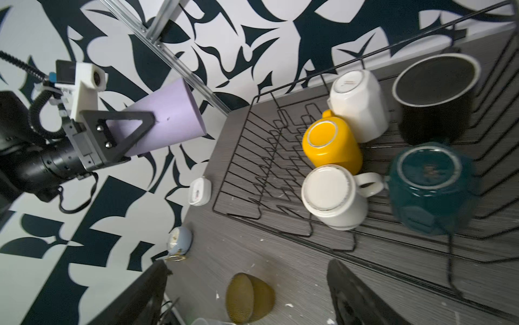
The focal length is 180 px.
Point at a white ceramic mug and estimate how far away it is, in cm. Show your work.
Location: (334, 195)
Opposite edges: (321, 221), (350, 173)
Size in the image = √((350 - 321)² + (221 - 173)²) = 56 px
Actual size ≈ 8.1 cm
Depth = focal length · actual size / size in the image = 180 · 8.1 / 56 = 26.0 cm
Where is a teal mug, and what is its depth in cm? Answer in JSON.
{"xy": [433, 183], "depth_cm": 18.0}
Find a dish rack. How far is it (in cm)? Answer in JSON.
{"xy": [377, 237], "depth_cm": 29.6}
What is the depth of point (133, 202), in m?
0.676
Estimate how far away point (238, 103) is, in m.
0.851
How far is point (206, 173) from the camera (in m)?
0.768
